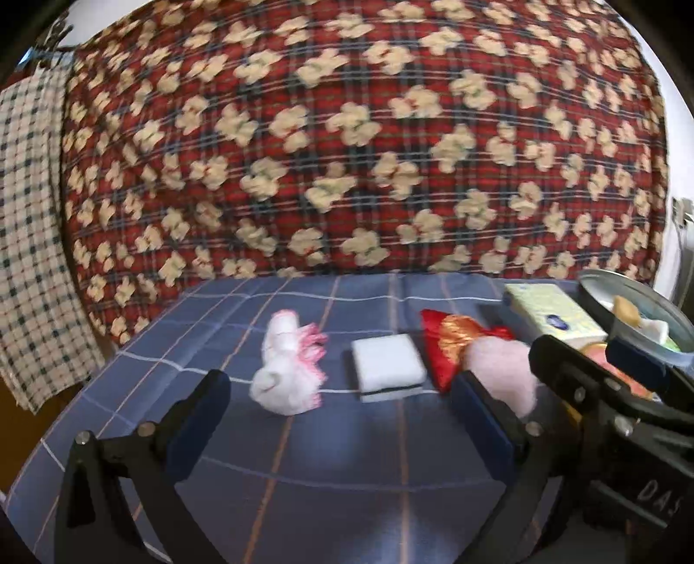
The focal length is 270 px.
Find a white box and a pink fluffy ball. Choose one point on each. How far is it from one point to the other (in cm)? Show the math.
White box: pixel (387, 367), depth ~ 21.1 cm
Pink fluffy ball: pixel (499, 373), depth ~ 17.5 cm
Difference across the image ~ 8.6 cm
Depth difference = 21.1 - 17.5 = 3.6 cm
Total distance = sqrt(difference across the image**2 + depth difference**2) = sqrt(8.6**2 + 3.6**2) = 9.3 cm
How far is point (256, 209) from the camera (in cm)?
41.2
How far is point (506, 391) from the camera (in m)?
0.165
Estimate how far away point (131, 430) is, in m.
0.163
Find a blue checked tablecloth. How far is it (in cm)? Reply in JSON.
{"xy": [347, 469], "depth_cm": 15.6}
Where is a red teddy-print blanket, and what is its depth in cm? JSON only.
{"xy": [347, 143], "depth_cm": 34.8}
